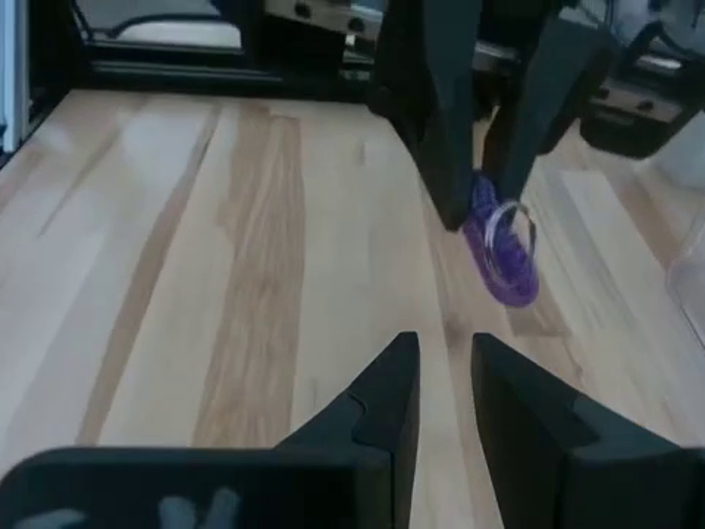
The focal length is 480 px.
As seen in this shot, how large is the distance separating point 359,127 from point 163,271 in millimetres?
228

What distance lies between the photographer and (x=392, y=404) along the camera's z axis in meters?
0.070

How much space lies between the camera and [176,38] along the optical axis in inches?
21.49

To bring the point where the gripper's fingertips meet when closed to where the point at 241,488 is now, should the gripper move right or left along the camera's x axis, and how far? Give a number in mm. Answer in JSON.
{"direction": "left", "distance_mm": 30}

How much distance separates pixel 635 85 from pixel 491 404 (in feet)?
0.529

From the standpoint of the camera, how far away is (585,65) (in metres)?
0.158

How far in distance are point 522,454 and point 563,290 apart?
0.270 m

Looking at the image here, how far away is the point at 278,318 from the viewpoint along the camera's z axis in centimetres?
29.0

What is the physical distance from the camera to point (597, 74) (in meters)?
0.164

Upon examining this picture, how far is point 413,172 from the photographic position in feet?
1.324

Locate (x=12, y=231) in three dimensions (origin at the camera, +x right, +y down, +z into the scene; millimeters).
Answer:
(-221, -22, 334)

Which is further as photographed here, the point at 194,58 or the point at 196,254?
the point at 194,58

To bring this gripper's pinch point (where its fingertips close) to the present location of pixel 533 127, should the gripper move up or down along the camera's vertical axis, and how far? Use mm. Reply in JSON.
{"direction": "up", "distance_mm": 63}

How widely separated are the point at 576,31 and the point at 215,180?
0.292m

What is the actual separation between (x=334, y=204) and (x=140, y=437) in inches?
8.01

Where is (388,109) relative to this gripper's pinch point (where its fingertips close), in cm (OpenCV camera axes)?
(-0.7, -8.0, 7.8)

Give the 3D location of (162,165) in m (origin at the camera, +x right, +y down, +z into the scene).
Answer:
(-0.149, -0.078, 0.394)

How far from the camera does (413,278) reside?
31.7cm

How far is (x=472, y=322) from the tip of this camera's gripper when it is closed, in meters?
0.193

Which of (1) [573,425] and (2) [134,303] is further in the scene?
(2) [134,303]

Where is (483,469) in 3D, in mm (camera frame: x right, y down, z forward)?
(65, 101, 227)

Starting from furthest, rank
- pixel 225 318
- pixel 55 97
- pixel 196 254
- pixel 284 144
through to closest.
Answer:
pixel 55 97
pixel 284 144
pixel 196 254
pixel 225 318

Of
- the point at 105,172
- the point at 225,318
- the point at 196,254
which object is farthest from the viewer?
the point at 105,172

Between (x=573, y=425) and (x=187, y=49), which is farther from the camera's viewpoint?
(x=187, y=49)

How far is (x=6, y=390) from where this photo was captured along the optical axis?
25.4 centimetres

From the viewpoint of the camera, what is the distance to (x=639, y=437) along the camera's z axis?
57 mm

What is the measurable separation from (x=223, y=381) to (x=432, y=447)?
11.4 cm
